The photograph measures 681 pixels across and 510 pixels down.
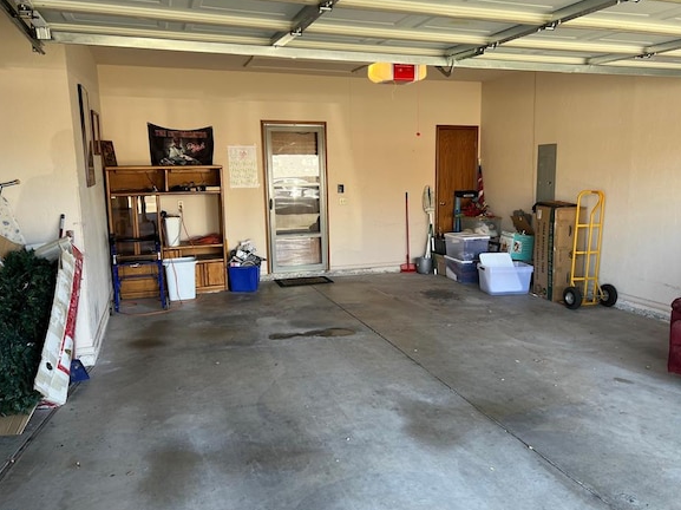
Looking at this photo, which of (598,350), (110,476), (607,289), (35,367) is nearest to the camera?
(110,476)

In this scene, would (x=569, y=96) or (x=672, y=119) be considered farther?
(x=569, y=96)

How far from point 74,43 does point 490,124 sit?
6626 mm

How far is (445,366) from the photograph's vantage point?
14.4ft

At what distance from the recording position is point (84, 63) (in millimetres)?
5588

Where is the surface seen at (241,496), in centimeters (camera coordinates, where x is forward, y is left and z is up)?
(268, 49, -119)

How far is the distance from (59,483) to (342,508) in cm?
148

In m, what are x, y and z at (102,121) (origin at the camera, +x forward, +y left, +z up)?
(7.07, 3.03, 1.70)

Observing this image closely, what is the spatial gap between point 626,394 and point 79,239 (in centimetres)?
434

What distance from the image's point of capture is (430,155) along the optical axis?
8.66 metres

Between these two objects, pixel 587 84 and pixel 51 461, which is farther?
pixel 587 84

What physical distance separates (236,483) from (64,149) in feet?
9.92

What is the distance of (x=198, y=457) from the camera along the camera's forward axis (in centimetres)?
306

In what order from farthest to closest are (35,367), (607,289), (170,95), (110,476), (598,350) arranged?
1. (170,95)
2. (607,289)
3. (598,350)
4. (35,367)
5. (110,476)

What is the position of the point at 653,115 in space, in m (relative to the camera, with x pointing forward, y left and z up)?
(5.65, -3.26, 1.46)

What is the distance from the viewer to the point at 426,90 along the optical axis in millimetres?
8532

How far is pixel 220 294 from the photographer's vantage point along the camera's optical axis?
23.6 ft

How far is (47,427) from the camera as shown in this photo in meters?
3.47

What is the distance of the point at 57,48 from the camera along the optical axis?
4.24 m

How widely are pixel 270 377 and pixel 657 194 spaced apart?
438cm

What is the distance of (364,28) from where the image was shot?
3276mm

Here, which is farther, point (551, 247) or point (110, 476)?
point (551, 247)

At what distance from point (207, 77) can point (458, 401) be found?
18.7 feet
